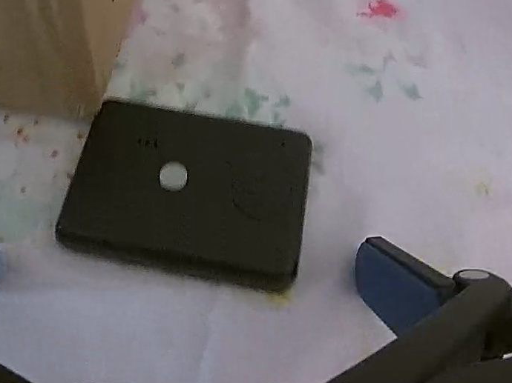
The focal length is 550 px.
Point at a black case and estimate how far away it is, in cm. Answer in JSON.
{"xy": [190, 196], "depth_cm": 15.3}
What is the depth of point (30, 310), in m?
0.140
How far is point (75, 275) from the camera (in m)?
0.146
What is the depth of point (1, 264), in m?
0.148
